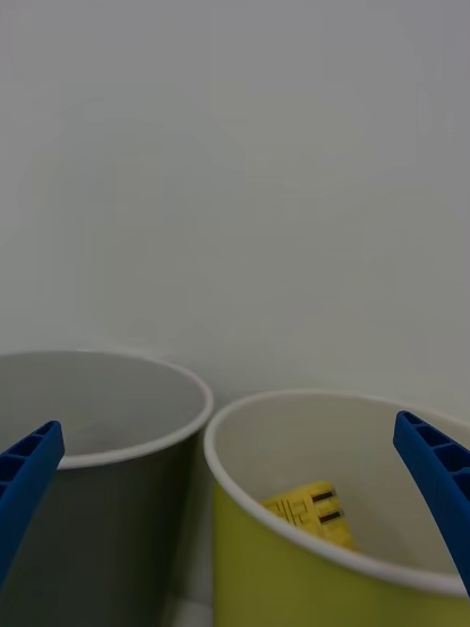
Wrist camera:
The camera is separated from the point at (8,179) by 39.1 centimetres.
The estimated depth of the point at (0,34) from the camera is 37.5 centimetres.
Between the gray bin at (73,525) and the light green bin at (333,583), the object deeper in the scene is the gray bin.
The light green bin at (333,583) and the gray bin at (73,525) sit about 13.3 centimetres from each other.
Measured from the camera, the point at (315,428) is 34.5 centimetres away.
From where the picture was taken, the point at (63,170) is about 37.9 centimetres away.
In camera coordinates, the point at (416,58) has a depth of 30.6 centimetres.
